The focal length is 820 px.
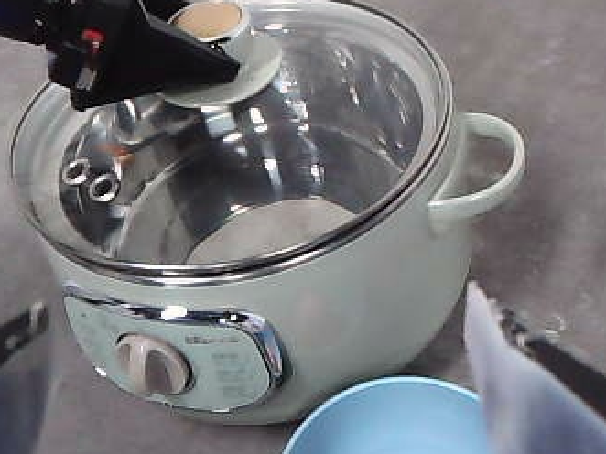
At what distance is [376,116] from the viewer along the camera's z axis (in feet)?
1.599

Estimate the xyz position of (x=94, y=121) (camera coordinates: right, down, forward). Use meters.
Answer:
(-0.121, -0.061, 0.470)

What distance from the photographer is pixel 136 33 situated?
1.178ft

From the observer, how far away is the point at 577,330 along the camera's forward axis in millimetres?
471

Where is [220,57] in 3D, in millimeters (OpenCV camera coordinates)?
(-40, -81, 390)

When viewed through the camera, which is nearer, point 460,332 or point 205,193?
point 460,332

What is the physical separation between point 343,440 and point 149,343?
10.5cm

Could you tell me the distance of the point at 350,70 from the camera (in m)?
0.484

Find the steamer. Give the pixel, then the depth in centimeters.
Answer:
[400,262], 39.4 centimeters

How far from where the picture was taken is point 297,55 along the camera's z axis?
0.492m

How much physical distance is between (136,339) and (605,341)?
253 mm

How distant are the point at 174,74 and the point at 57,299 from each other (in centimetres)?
23.1

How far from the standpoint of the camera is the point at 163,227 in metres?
0.505

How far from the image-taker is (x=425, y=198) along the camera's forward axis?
389 mm

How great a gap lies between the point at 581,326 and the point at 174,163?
254 millimetres

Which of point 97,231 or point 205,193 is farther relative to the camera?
point 205,193

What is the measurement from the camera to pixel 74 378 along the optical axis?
19.83 inches

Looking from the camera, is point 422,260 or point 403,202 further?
point 422,260
